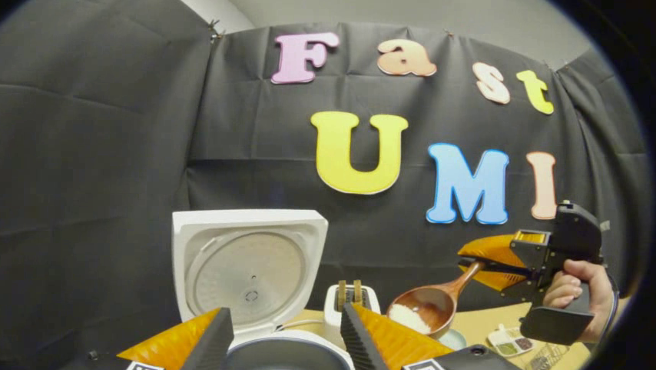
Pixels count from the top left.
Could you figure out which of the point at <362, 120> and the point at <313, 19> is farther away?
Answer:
the point at <313, 19>
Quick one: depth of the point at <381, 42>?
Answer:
approx. 94.2 cm
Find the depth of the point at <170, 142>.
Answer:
approx. 79.9 cm
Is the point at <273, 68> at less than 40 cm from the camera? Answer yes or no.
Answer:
no
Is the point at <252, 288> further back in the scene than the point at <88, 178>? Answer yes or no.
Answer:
no
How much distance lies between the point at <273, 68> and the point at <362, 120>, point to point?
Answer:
approx. 48.2 cm
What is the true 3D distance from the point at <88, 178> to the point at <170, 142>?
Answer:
approx. 39.1 cm
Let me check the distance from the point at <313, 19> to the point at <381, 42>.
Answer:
approx. 159.5 cm
